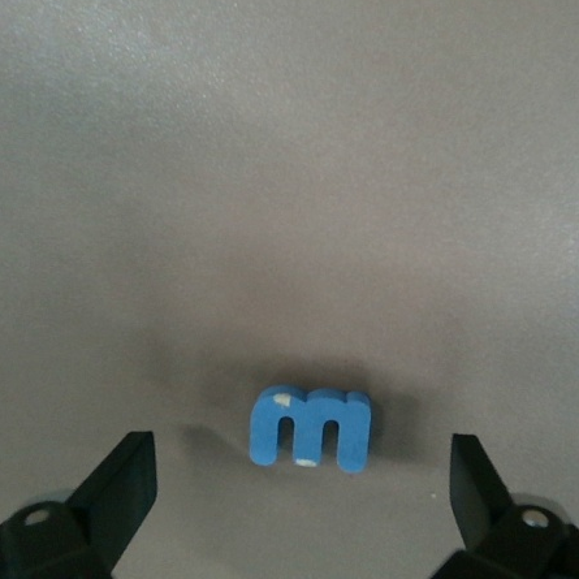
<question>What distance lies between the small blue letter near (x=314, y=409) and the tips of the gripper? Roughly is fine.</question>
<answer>1 inch</answer>
